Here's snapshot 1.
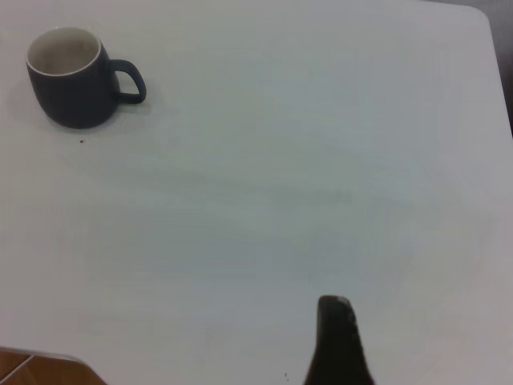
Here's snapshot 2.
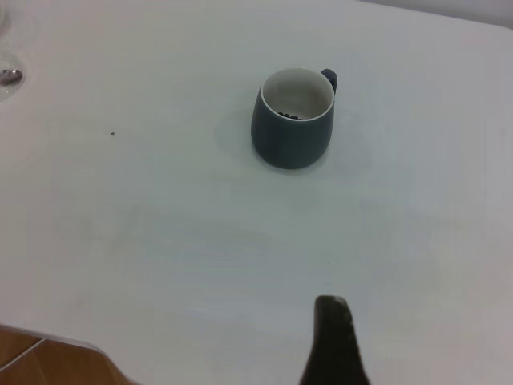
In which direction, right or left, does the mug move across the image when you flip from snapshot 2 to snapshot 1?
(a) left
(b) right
(a)
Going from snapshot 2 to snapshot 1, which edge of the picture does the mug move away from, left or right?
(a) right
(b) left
(a)
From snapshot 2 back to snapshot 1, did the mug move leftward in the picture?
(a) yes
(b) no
(a)
